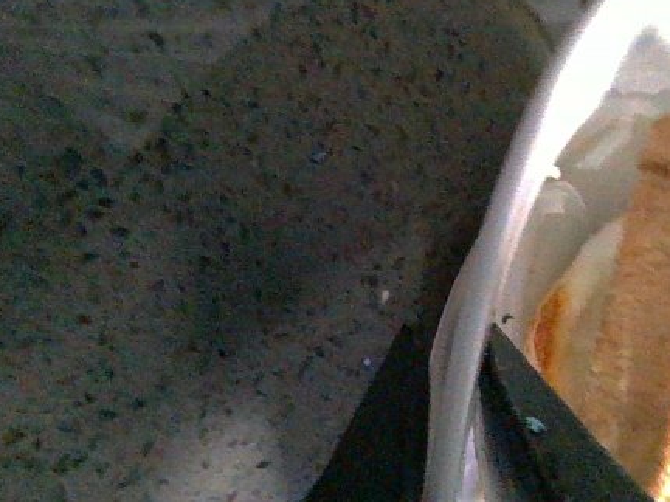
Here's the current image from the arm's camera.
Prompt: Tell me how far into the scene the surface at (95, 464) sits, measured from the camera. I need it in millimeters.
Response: 87 millimeters.

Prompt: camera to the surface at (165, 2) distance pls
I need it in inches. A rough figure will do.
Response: 3 inches.

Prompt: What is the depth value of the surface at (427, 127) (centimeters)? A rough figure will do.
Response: 12 centimeters.

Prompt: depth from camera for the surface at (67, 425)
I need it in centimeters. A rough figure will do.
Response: 8 centimeters.

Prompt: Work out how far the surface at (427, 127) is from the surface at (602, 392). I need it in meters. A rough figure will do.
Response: 0.06 meters.

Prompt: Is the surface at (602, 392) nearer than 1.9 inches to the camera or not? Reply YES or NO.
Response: NO.

